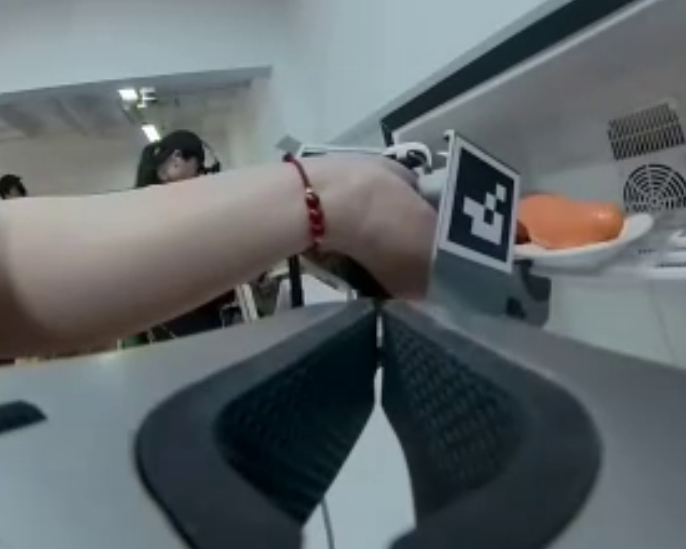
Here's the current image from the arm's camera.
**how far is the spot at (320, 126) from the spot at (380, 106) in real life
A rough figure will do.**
~0.8 meters

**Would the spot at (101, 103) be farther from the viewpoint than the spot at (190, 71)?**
Yes.

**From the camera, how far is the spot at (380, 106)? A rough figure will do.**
The camera is 1.5 meters from the spot at (380, 106).

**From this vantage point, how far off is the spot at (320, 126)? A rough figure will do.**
It's 2.2 meters away.

